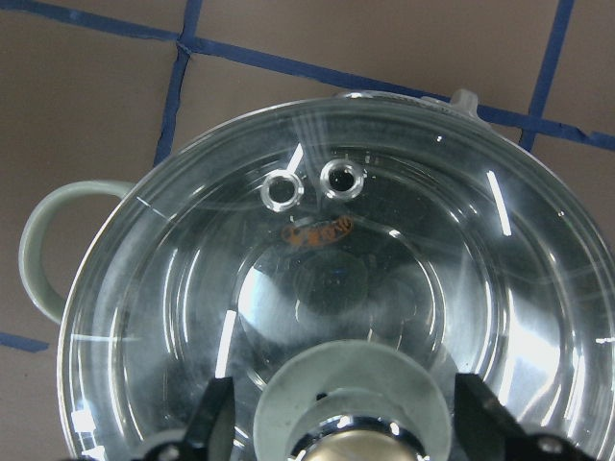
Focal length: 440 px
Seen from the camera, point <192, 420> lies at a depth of 12.2 centimetres.
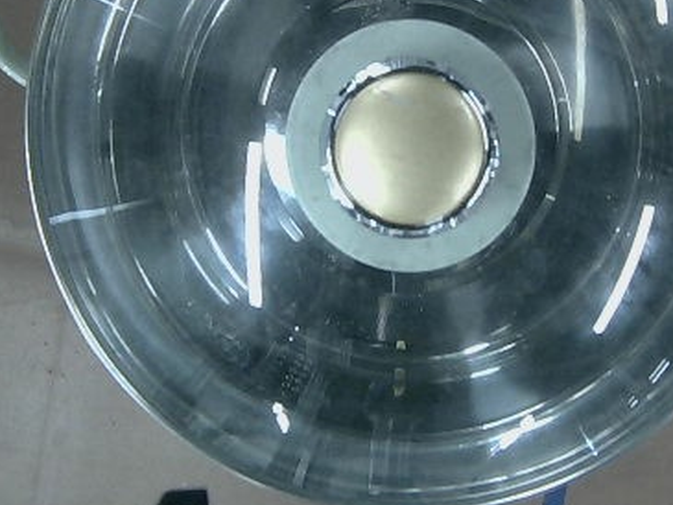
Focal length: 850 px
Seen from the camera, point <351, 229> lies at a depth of 22.9 centimetres.
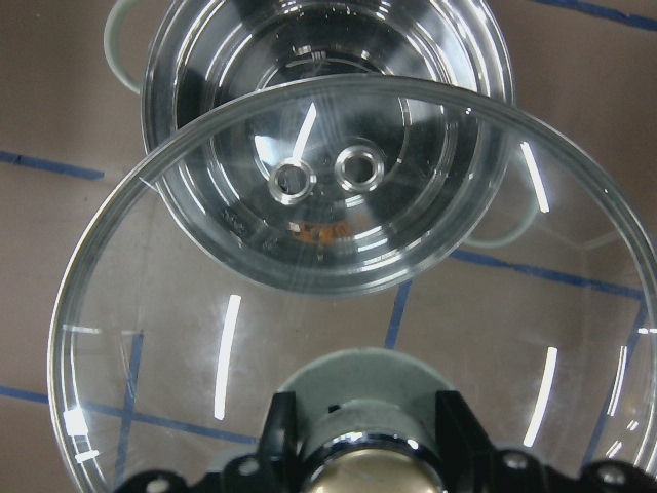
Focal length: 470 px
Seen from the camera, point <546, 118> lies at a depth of 43.7 centimetres.
